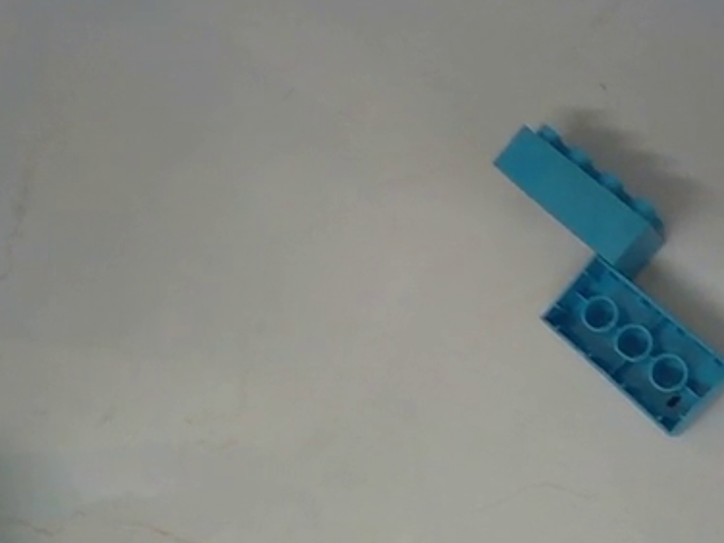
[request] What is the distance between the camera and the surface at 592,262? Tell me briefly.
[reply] I'd say 27.1 cm.
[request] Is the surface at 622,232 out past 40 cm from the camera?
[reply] no
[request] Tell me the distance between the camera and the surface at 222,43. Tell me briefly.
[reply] Maybe 42.5 cm.
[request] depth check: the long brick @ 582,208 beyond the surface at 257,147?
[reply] no
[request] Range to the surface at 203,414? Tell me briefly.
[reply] About 38.3 cm from the camera.
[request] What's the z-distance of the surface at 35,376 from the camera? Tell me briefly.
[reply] Its depth is about 45.6 cm.
